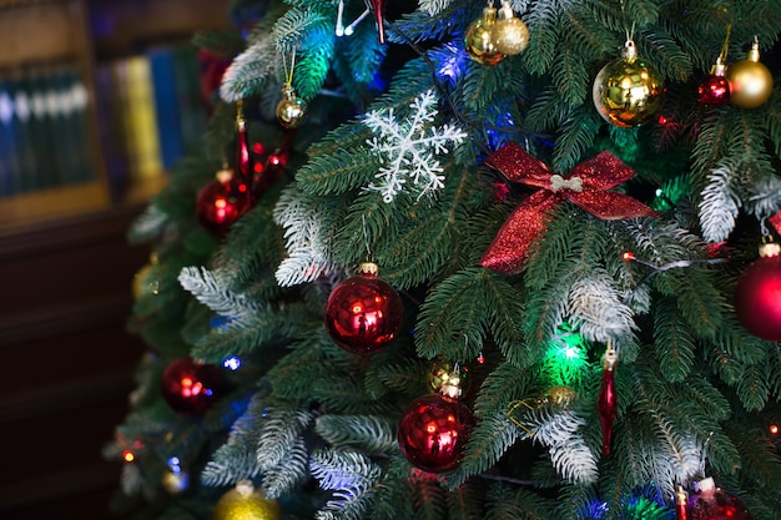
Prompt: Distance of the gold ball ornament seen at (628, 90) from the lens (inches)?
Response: I'd estimate 39.4 in.

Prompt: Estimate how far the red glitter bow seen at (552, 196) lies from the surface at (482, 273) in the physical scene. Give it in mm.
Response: It's about 86 mm.

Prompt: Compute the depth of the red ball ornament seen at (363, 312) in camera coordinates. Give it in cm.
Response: Somewhere near 102.7 cm.

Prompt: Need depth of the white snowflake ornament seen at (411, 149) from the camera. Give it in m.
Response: About 1.065 m from the camera.

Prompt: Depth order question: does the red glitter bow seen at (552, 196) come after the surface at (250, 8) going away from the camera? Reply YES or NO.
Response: NO

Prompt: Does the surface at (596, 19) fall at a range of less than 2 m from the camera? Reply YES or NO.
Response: YES

